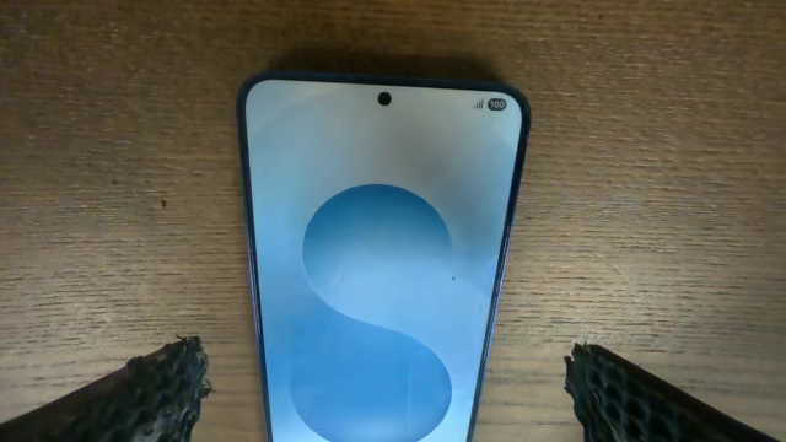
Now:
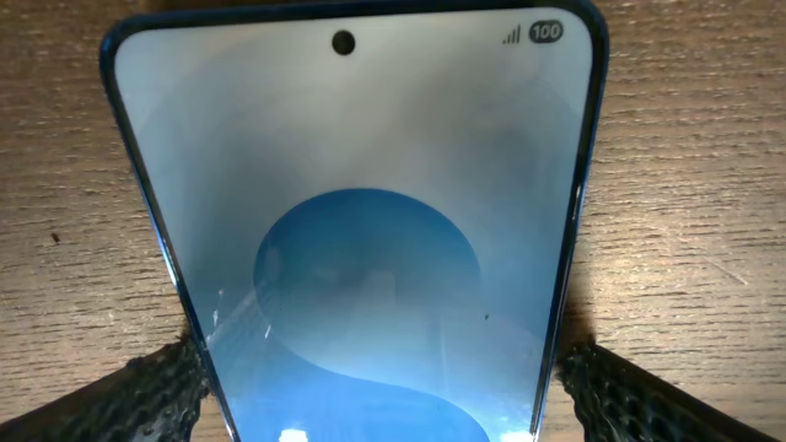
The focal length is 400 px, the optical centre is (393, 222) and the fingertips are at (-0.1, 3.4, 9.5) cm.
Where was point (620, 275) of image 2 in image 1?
[543, 262]
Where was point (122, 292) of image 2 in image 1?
[199, 248]
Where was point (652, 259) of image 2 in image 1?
[563, 252]
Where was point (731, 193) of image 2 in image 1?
[609, 211]
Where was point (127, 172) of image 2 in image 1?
[226, 162]
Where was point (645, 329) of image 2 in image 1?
[560, 303]
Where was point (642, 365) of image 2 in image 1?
[559, 331]
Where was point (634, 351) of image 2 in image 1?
[553, 320]
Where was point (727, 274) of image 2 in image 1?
[611, 266]
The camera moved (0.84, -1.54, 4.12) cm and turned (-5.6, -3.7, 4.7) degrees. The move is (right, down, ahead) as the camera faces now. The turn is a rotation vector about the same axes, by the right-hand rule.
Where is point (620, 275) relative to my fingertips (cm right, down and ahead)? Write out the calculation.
Match in image 1: (543, 262)
Lens distortion: small
Corrected for the turn = (543, 262) rotated by (5.6, 3.7, -4.7) degrees = (574, 210)
Parallax in y = 210 - 275 = -65 px
Pixels from centre = 210 - 222 = -12 px
Depth = (focal length * move down - pixels from centre * move ahead) / parallax = (400 * (-1.54) - (-12) * 4.12) / (-65) = (-616 - (-49.44)) / (-65) = -566.56 / (-65) = 8.7 cm
Right of the camera = (x - centre x) * depth / focal length = (620 - 393) * 8.7 / 400 = 4.9 cm
Down from the camera = (y - centre y) * depth / focal length = (275 - 222) * 8.7 / 400 = 1.2 cm
Offset = (right, down, depth) - fingertips = (4.9, 1.2, 8.7) - (-0.1, 3.4, 9.5) = (5.0, -2.2, -0.8) cm
Between the fingers? no
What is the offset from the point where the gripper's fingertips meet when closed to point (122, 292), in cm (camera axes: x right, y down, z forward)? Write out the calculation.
Match in image 1: (199, 248)
Lens distortion: small
Corrected for the turn = (199, 248) rotated by (5.6, 3.7, -4.7) degrees = (232, 223)
Parallax in x = 232 - 122 = 110 px
Pixels from centre = 232 - 393 = -161 px
Depth = (focal length * move right - pixels from centre * move ahead) / parallax = (400 * 0.84 - (-161) * 4.12) / 110 = (336 - (-663.32)) / 110 = 999.32 / 110 = 9.1 cm
Right of the camera = (x - centre x) * depth / focal length = (122 - 393) * 9.1 / 400 = -6.2 cm
Down from the camera = (y - centre y) * depth / focal length = (292 - 222) * 9.1 / 400 = 1.6 cm
Offset = (right, down, depth) - fingertips = (-6.2, 1.6, 9.1) - (-0.1, 3.4, 9.5) = (-6.1, -1.8, -0.4) cm
Between the fingers? no
